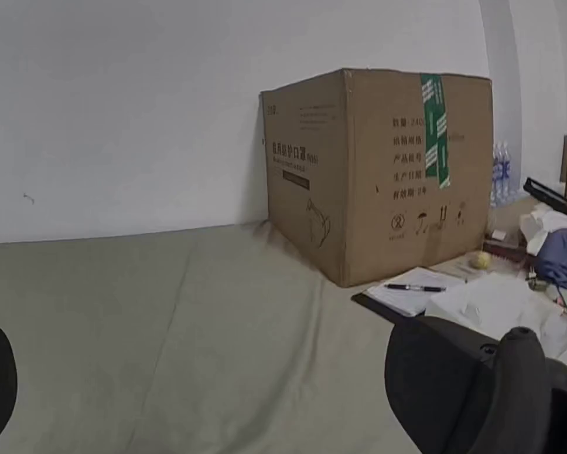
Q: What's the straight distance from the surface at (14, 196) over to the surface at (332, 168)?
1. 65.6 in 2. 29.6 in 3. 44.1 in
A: 3
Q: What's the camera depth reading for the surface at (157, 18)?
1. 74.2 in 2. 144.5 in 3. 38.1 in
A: 3
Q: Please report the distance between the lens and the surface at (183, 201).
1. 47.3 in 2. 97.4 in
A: 1
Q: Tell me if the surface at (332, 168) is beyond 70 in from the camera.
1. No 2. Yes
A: 1
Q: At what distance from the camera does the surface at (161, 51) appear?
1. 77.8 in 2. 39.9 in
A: 2
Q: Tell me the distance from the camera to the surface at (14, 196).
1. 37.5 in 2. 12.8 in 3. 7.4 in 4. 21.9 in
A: 1
